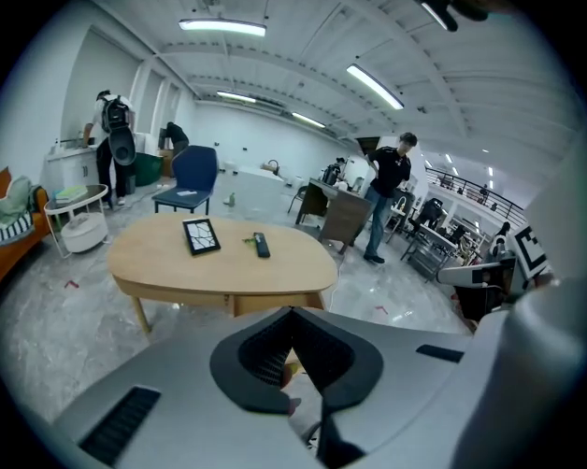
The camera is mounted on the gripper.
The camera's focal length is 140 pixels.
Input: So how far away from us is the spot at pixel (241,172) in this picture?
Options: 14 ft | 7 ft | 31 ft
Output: 7 ft
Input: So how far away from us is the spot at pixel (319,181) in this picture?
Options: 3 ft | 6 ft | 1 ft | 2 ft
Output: 6 ft
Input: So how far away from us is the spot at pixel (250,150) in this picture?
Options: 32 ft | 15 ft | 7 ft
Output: 15 ft
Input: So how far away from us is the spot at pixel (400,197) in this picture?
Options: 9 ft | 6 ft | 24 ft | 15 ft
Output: 9 ft
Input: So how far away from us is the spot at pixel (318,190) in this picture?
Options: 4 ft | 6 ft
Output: 6 ft
